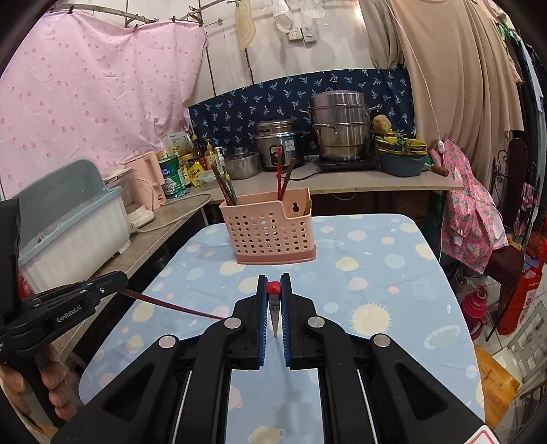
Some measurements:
When the point at column 224, row 192 and the point at column 113, row 273 are compared by distance to the camera, the closer is the point at column 113, row 273.
Measured from the camera, the point at column 216, row 93 is 48 inches away.
Along the camera's viewing axis, the point at column 128, row 361 is 10 inches out.
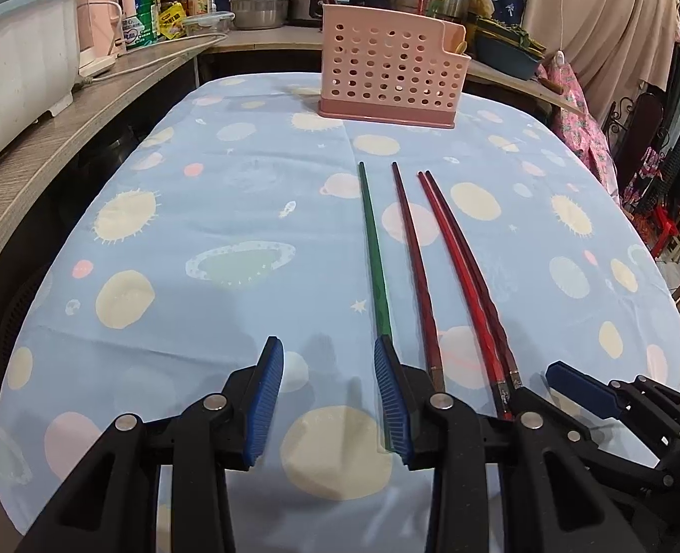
When the point at column 113, row 61 and the point at column 142, row 175 are compared by distance to the camera, the closer is the point at column 142, row 175.
Measured from the camera, the point at column 251, row 201 is 9 inches away.
Along the camera's viewing axis, the point at column 491, row 248 is 9 inches out.
